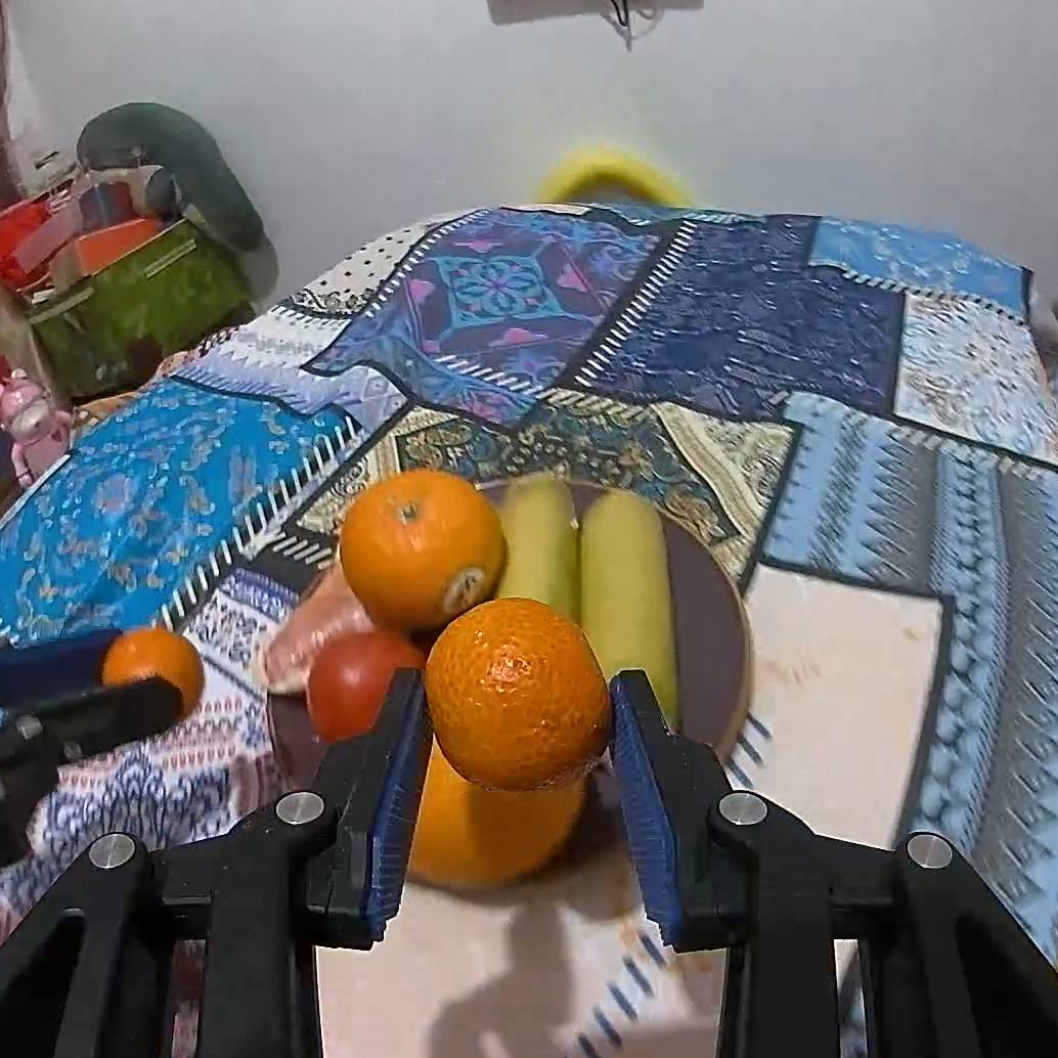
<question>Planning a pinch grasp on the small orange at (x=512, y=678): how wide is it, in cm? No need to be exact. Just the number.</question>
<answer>3</answer>
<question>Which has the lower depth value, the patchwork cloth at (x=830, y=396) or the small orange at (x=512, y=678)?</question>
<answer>small orange</answer>
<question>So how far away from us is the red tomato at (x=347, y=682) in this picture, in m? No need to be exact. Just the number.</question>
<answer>0.21</answer>
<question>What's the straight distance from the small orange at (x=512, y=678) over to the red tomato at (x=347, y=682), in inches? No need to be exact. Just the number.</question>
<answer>5</answer>
